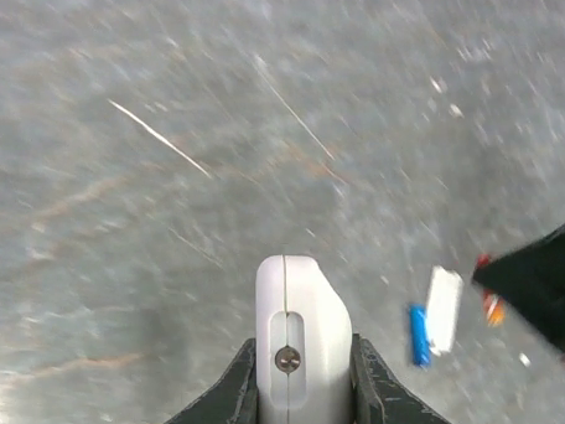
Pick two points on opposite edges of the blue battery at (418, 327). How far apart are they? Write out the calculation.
Real span ≈ 4.2 cm
Endpoints: (417, 305), (421, 365)
Apparent span = sqrt((421 - 417)^2 + (365 - 305)^2) = 60 px
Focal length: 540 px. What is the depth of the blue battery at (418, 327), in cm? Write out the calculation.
Distance from the camera = focal length * real span / apparent span = 540 * 4.2 / 60 = 37.8 cm
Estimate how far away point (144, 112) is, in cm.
32.4
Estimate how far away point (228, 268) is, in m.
0.332
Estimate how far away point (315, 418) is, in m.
0.107
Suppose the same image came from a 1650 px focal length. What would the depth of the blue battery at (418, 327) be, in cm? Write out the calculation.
Distance from the camera = focal length * real span / apparent span = 1650 * 4.2 / 60 = 115.5 cm
